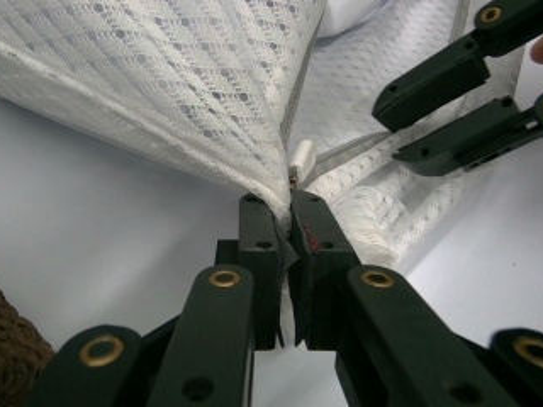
the surface at [201, 34] to the surface at [41, 317] dist	10.2 centimetres
depth of the surface at [201, 34]	8.8 centimetres
the surface at [4, 221] minus the surface at [296, 194] depth	3.0 centimetres
depth at the surface at [41, 317]	11.5 centimetres
range to the surface at [114, 185]	13.9 centimetres
camera-to-surface at [128, 136] distance	9.0 centimetres
